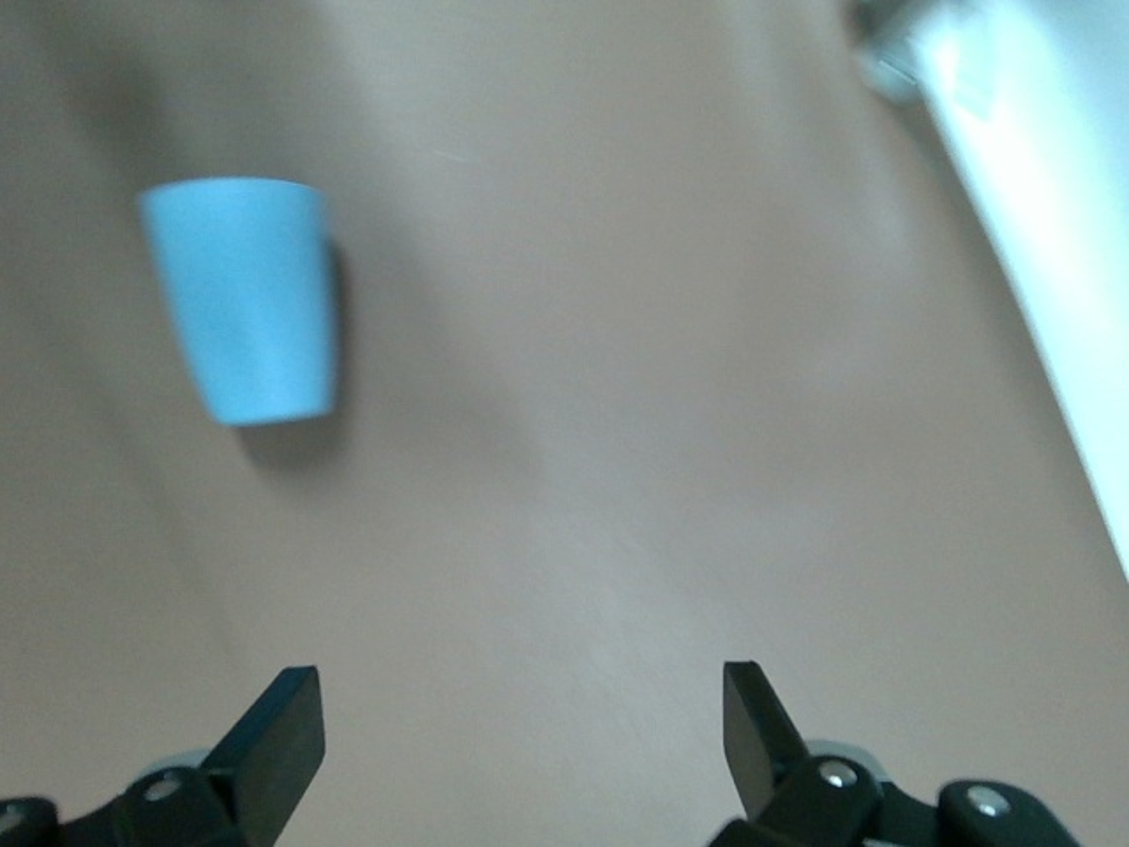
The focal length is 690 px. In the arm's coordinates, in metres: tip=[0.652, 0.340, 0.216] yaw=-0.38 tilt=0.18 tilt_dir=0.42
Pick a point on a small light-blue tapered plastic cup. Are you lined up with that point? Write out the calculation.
Small light-blue tapered plastic cup: pixel (237, 242)
Where the gripper would land: (497, 540)
Gap right in the image: about -0.117 m
Gap up in the image: about 0.145 m
Image right, in the arm's axes = (cos(yaw), sin(yaw)) = (cos(-0.38), sin(-0.38)) = (0.929, -0.371)
Image up, in the arm's axes = (-sin(yaw), cos(yaw)) = (0.371, 0.929)
Move = gap right * image right + gap up * image up = -0.117 * (0.929, -0.371) + 0.145 * (0.371, 0.929) = (-0.055, 0.178) m
Goal = tip + move = (0.652, 0.340) + (-0.055, 0.178) = (0.597, 0.518) m
Distance to move = sqrt((-0.055)^2 + 0.178^2) = 0.186 m
Lined up (within 0.02 m)? 0.186 >= 0.02, so no
